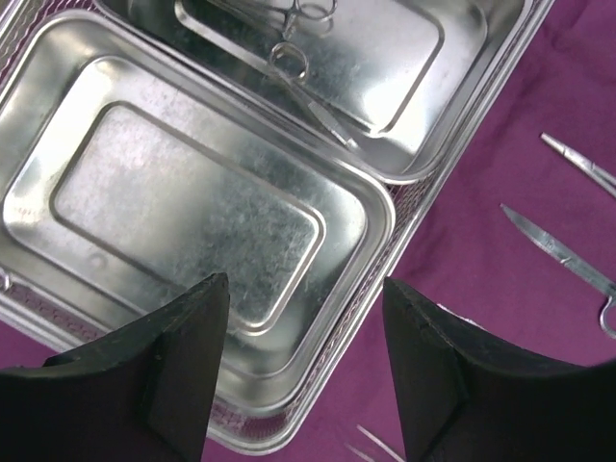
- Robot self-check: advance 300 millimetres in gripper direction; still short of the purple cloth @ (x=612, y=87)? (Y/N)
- N
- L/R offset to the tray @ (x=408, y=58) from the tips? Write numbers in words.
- Right: seventy-two millimetres
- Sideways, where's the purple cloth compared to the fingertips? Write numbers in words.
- Right: two hundred twenty-four millimetres
